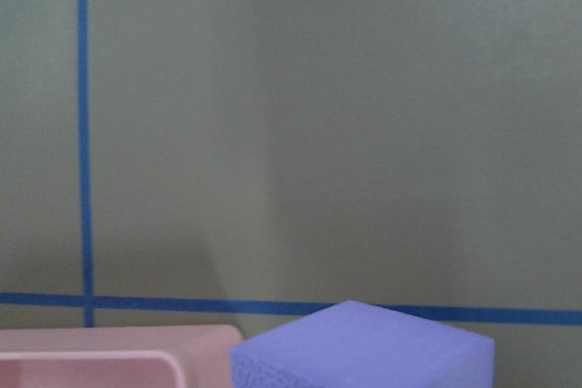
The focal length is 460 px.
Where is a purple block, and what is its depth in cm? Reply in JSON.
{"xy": [354, 366], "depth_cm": 13.8}
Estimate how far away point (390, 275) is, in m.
0.322
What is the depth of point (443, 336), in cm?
16.1
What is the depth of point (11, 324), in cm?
40.5
